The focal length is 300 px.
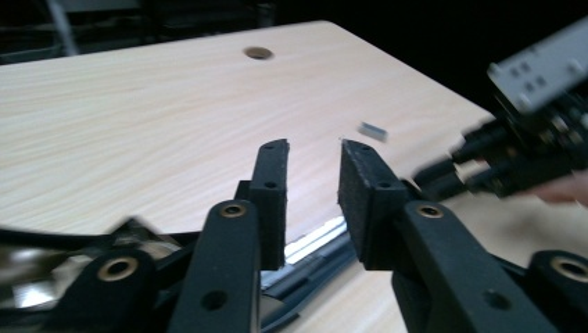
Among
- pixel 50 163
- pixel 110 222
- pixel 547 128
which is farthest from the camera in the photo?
pixel 50 163

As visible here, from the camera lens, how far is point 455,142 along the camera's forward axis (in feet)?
1.38

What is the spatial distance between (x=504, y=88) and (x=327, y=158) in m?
0.18

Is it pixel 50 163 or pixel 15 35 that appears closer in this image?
pixel 50 163

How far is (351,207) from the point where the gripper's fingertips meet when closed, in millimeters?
22

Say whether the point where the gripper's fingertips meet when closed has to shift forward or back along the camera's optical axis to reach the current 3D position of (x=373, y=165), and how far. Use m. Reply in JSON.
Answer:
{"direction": "back", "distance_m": 0.022}

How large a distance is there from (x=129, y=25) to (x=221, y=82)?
6.012 ft

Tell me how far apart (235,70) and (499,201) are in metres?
0.40

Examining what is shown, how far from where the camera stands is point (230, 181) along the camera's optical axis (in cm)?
30.6

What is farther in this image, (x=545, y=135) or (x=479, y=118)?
(x=479, y=118)

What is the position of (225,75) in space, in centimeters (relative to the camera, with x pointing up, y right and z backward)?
(13.5, -10.2, -44.6)

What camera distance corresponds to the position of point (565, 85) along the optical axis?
0.672 feet

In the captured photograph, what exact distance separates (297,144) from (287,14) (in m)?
1.60

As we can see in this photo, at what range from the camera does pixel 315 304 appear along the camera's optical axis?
233mm

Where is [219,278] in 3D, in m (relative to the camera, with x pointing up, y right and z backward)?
(-0.021, -0.014, -0.056)

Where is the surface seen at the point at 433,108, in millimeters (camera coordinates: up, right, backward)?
(92, 222, -477)

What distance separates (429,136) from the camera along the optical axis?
419 mm

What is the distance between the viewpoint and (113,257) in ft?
0.21

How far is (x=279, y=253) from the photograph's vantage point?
0.09 metres

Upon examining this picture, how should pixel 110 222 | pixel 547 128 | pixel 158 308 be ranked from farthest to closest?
1. pixel 110 222
2. pixel 547 128
3. pixel 158 308

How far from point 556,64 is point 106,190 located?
376mm

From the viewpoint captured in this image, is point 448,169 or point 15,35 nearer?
point 448,169

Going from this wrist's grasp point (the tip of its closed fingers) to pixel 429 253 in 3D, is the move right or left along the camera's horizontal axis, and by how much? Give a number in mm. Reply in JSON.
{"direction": "right", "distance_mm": 17}

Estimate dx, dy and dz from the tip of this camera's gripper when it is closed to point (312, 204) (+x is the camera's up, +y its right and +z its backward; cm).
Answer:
(-3.6, 0.9, -19.1)

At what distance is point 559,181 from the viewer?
9.16 inches

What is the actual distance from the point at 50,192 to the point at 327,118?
313 millimetres

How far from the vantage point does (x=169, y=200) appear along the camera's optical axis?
27.8 centimetres
